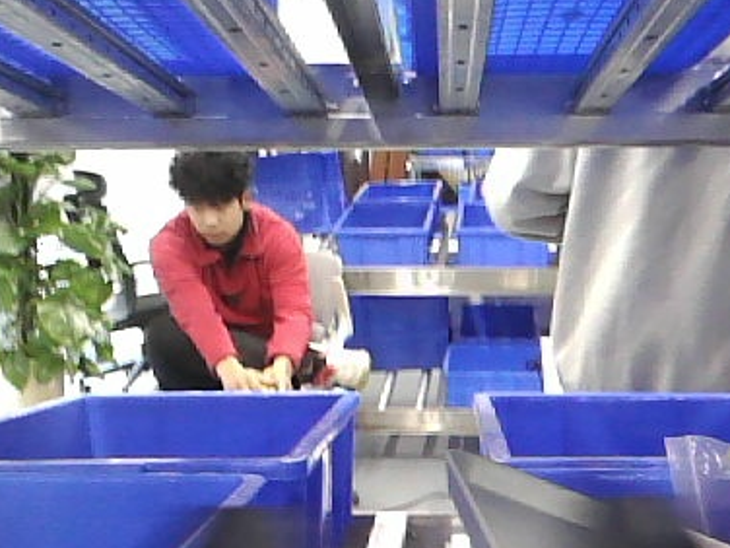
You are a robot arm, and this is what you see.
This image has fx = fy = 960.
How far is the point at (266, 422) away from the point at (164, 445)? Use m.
0.123 meters
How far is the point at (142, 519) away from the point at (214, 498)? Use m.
0.063 meters
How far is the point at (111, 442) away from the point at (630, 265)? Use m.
0.650 meters
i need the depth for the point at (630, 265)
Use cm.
118.6 centimeters
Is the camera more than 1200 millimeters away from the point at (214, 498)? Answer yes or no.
no
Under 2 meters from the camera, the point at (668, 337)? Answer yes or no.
yes
